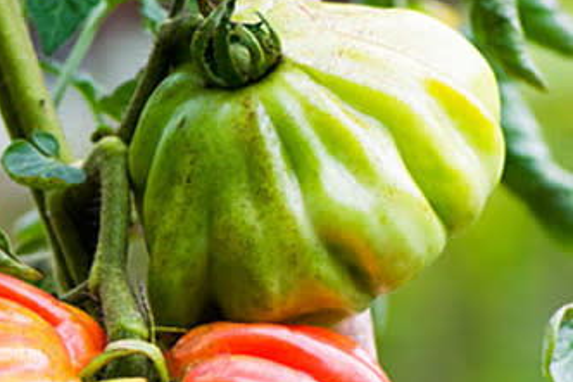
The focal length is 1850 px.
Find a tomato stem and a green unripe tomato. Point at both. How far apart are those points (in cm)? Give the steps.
Tomato stem: at (114, 244), depth ≈ 36.2 cm
Green unripe tomato: at (313, 165), depth ≈ 34.8 cm
Difference in the image plane ≈ 4.0 cm
Depth difference = 36.2 - 34.8 = 1.4 cm
Total distance = sqrt(difference in the image plane^2 + depth difference^2) = sqrt(4.0^2 + 1.4^2) = 4.2 cm
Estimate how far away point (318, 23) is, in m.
0.362
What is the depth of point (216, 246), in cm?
35.3
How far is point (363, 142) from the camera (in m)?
0.348
